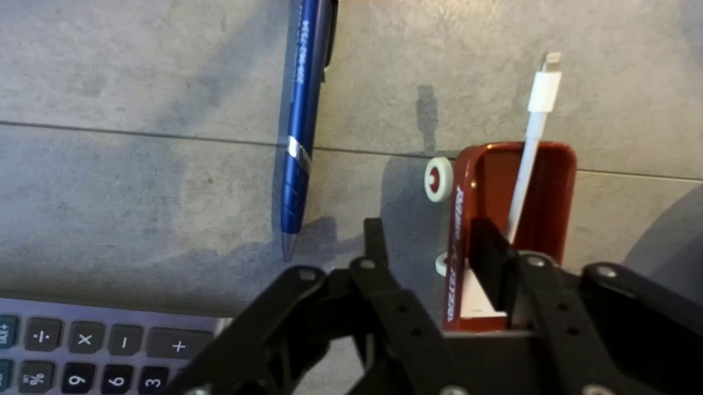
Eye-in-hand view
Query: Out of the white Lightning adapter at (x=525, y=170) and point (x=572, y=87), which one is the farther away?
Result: point (x=572, y=87)
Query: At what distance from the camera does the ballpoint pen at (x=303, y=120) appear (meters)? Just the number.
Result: 0.165
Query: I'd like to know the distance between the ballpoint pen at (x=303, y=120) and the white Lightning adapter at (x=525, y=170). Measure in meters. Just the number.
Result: 0.090
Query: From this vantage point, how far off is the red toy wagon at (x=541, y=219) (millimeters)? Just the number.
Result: 173
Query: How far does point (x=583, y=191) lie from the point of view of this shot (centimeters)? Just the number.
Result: 22.1
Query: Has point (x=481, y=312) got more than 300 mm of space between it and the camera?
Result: No.
